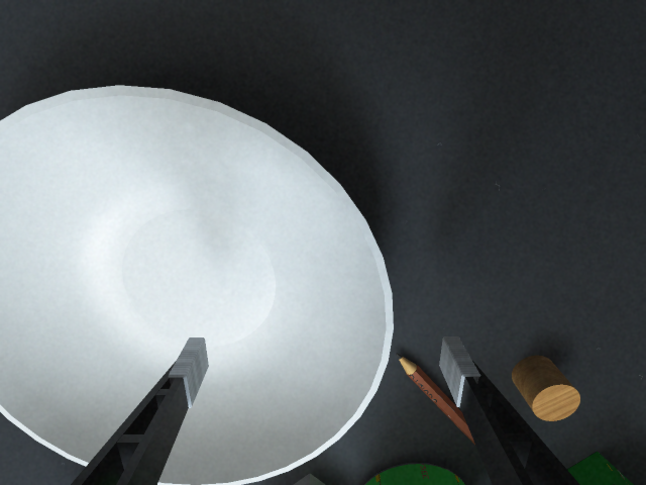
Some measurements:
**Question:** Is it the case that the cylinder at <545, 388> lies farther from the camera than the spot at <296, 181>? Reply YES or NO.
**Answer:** YES.

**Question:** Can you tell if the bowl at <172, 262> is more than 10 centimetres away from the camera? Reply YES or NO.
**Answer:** YES.

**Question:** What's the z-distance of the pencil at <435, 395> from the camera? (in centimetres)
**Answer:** 21.2 centimetres.

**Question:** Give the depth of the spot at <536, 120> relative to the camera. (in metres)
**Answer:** 0.166 metres.

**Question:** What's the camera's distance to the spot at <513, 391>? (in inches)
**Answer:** 8.7 inches.

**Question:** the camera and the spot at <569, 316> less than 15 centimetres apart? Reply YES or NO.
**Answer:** NO.

